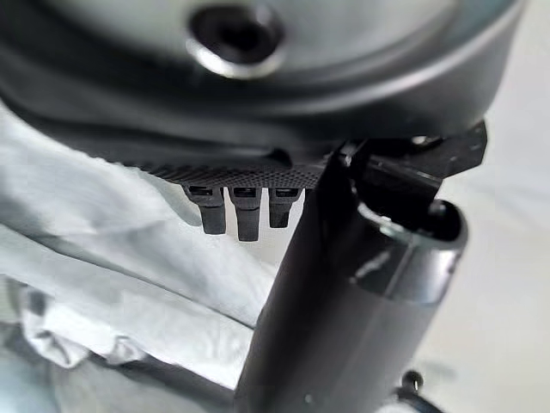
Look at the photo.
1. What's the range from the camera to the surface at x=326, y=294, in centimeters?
6.5 cm.
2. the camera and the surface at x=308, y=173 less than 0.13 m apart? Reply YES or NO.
YES.
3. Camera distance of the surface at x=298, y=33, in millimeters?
43 mm.
